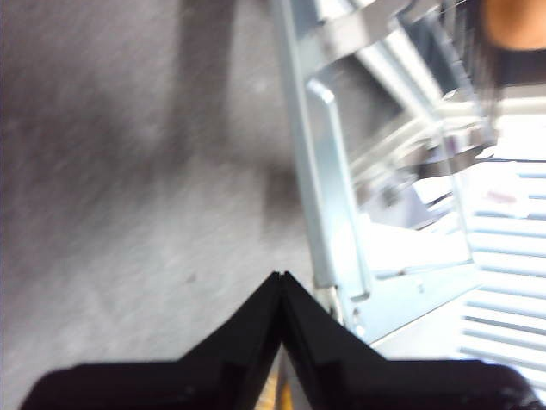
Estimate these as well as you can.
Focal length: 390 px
Between the spot at (308,53) and the spot at (341,71), the nearer to the camera turns out to be the spot at (308,53).
Given the spot at (278,333) and the spot at (330,202), the farther one from the lens is the spot at (330,202).
The scene depth at the spot at (123,236) is 154 mm.
Comparing the spot at (378,253) with the spot at (295,335), the object at greater depth is the spot at (378,253).
The straight-line distance between the spot at (378,253) and the spot at (123,236) is 169 mm.
The segment joining the spot at (278,333) and the spot at (341,71) has a length of 230 mm.
